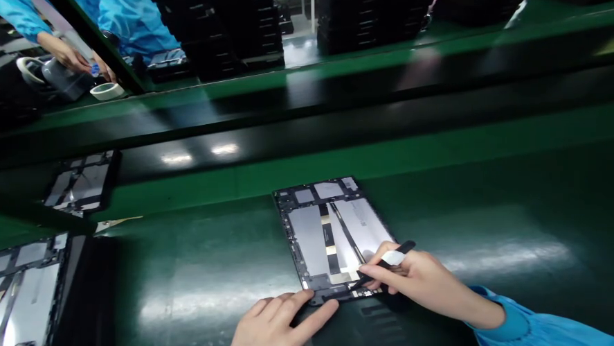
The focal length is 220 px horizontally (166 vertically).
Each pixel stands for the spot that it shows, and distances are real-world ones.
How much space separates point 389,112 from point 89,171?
3.701 feet

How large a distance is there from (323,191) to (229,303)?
10.73 inches

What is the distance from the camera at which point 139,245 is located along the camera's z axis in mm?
341

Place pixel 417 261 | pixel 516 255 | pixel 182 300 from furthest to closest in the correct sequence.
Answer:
1. pixel 516 255
2. pixel 182 300
3. pixel 417 261

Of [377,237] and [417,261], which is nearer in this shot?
[417,261]

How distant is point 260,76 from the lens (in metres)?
0.87

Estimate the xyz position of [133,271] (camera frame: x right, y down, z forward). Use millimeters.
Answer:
(-286, 212, 304)

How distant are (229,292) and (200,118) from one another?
2.707 ft

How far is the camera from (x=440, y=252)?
1.086 feet

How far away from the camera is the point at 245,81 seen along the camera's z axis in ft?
2.78

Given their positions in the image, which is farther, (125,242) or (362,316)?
(125,242)

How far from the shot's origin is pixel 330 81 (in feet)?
3.20

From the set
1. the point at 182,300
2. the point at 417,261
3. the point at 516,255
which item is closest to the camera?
the point at 417,261

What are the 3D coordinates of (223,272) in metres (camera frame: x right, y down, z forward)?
(-0.129, 0.205, 0.305)

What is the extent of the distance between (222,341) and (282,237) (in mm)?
200

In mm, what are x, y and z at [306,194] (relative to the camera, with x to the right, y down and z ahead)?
(-2, 51, 388)

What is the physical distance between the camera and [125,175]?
19.27 inches

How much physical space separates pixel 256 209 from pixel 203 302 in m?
0.21

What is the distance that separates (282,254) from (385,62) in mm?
1016

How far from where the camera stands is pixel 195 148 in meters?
1.14

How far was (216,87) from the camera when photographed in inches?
32.26

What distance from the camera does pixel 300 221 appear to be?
0.35m
